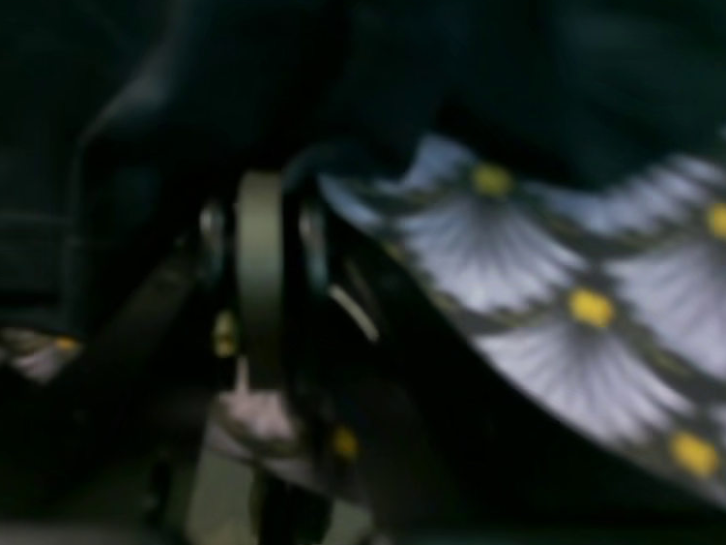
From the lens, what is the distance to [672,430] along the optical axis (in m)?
0.106

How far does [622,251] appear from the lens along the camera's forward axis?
0.107 metres

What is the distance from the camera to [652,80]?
102mm

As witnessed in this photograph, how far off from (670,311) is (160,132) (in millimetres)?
103

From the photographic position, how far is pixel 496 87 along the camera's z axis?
0.103 meters

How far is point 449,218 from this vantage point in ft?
0.372

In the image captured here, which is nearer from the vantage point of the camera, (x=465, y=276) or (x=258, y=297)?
(x=258, y=297)

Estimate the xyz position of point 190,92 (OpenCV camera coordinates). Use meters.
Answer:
(-0.034, -0.036, 0.101)

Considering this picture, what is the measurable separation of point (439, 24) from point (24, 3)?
0.301 feet

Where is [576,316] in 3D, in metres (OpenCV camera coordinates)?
(0.040, 0.008, 0.109)

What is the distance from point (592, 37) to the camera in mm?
102

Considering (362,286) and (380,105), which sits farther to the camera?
(380,105)

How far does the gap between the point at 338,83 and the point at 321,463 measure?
0.081 m

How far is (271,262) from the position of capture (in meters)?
0.092

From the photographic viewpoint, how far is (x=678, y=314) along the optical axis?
0.106 metres

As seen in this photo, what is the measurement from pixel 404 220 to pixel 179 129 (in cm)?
5.1

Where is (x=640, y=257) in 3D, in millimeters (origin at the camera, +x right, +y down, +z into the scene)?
(51, -3, 107)

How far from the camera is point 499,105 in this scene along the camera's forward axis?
0.104 meters

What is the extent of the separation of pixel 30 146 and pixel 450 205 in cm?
9.8

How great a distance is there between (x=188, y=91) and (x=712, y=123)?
3.80 inches
